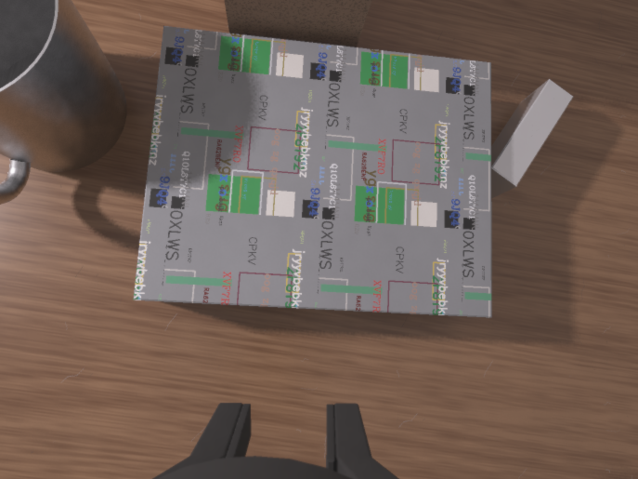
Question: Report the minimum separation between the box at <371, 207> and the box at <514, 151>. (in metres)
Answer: 0.005

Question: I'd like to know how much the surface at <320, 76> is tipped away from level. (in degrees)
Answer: 0

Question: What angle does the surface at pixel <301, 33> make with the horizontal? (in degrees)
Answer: 90

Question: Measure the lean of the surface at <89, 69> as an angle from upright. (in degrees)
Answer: 1

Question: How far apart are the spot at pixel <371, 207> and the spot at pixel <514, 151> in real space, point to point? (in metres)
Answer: 0.101

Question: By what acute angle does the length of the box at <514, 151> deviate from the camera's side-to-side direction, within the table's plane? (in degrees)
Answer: 55

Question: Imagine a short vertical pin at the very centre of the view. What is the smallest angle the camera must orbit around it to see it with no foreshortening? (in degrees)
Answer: 80

